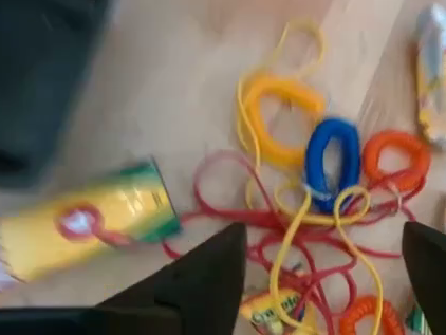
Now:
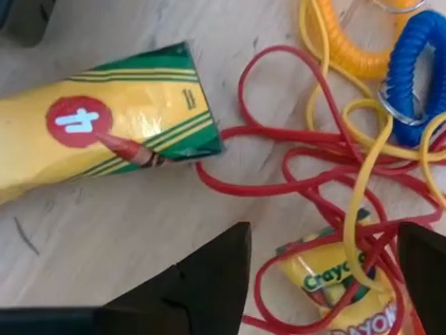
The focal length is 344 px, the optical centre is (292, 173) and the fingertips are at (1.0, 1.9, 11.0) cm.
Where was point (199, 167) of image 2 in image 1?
[164, 244]
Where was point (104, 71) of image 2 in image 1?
[94, 184]
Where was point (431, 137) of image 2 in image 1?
[341, 207]
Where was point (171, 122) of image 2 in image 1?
[143, 215]
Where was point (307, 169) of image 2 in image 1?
[251, 238]
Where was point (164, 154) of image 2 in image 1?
[137, 238]
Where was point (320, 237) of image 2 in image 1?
[263, 288]
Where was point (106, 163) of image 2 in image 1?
[97, 249]
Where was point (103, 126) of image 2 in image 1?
[95, 223]
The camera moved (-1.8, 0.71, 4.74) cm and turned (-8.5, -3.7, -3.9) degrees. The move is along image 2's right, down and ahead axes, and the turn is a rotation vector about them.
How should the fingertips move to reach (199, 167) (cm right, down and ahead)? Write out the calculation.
Match in image 1: (164, 244)
Lens distortion: small
Corrected for the turn = (164, 244) rotated by (8.5, 3.7, 3.9) degrees = (188, 183)
Shift in y = 183 - 167 = 16 px
Pixels from centre = 183 - 173 = 10 px
Depth = (focal length * move down - pixels from centre * move ahead) / shift = (344 * 0.71 - 10 * 4.74) / 16 = (244.24 - 47.4) / 16 = 196.84 / 16 = 12.3 cm
Right of the camera = (x - centre x) * depth / focal length = (199 - 292) * 12.3 / 344 = -3.3 cm
Down from the camera = (y - centre y) * depth / focal length = (167 - 173) * 12.3 / 344 = -0.2 cm
From the fingertips = (right, down, depth) - fingertips = (-3.3, -0.2, 12.3) - (1.0, 1.9, 11.0) = (-4.3, -2.1, 1.3) cm
Between the fingers? no
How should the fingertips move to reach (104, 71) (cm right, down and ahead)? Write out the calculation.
Match in image 1: (94, 184)
Lens distortion: small
Corrected for the turn = (94, 184) rotated by (8.5, 3.7, 3.9) degrees = (122, 121)
Shift in y = 121 - 71 = 50 px
Pixels from centre = 121 - 173 = -52 px
Depth = (focal length * move down - pixels from centre * move ahead) / shift = (344 * 0.71 - (-52) * 4.74) / 50 = (244.24 - (-246.48)) / 50 = 490.72 / 50 = 9.8 cm
Right of the camera = (x - centre x) * depth / focal length = (104 - 292) * 9.8 / 344 = -5.4 cm
Down from the camera = (y - centre y) * depth / focal length = (71 - 173) * 9.8 / 344 = -2.9 cm
From the fingertips = (right, down, depth) - fingertips = (-5.4, -2.9, 9.8) - (1.0, 1.9, 11.0) = (-6.4, -4.8, -1.2) cm
Between the fingers? no
